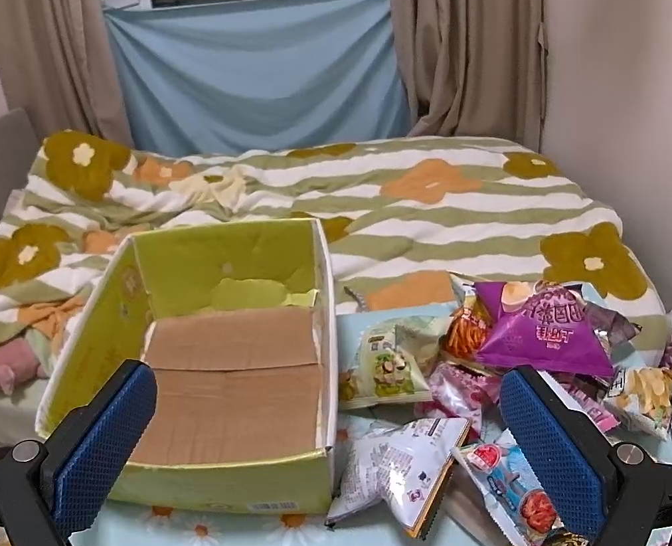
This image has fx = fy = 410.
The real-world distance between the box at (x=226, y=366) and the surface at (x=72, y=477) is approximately 0.411 m.
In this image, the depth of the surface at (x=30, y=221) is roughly 1.001 m.
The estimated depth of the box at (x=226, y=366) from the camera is 0.465 m.
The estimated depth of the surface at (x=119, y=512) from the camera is 0.323 m.
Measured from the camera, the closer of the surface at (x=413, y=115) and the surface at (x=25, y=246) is the surface at (x=25, y=246).
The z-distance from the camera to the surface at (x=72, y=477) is 0.066 m.
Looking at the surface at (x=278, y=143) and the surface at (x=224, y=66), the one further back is the surface at (x=278, y=143).
